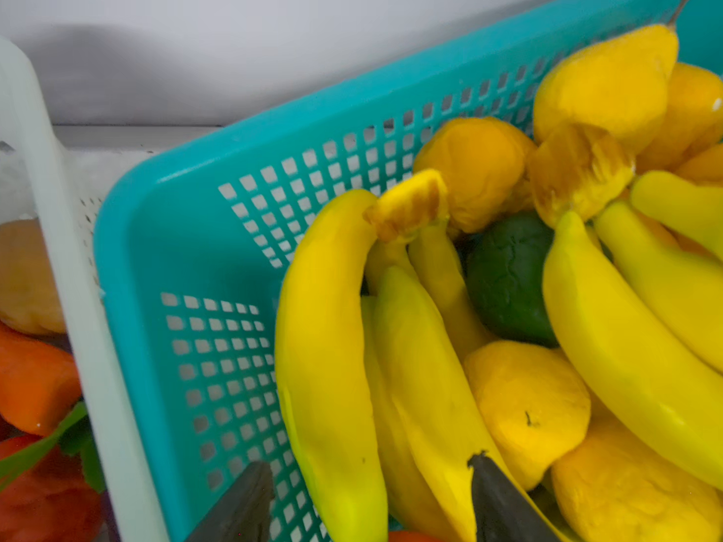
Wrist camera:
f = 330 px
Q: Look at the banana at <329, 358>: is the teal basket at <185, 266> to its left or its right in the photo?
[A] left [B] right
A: [A] left
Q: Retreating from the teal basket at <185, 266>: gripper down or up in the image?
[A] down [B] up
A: [A] down
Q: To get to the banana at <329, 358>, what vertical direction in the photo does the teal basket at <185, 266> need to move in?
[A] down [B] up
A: [A] down
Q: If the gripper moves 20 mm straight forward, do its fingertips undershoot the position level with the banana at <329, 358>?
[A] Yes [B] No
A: [A] Yes
